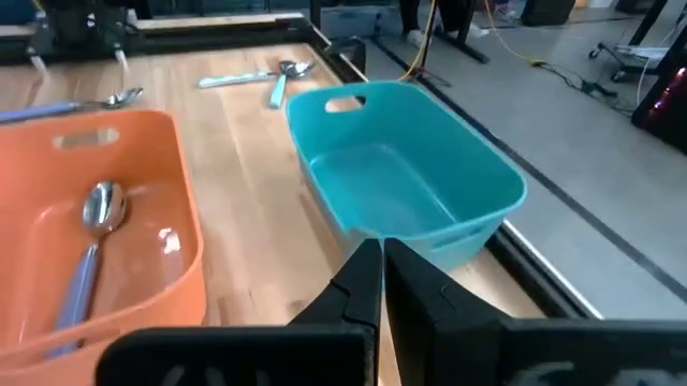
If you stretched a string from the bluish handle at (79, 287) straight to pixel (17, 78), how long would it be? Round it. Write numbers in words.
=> forty-two centimetres
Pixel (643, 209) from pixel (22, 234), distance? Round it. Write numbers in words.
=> two hundred nineteen centimetres
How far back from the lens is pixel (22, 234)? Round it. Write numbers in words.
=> twenty-eight centimetres
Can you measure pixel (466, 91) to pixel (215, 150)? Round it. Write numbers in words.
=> two hundred forty-three centimetres
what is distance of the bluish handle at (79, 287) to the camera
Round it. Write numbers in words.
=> twenty-five centimetres
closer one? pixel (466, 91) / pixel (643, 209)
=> pixel (643, 209)
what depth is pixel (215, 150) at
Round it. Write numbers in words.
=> forty centimetres
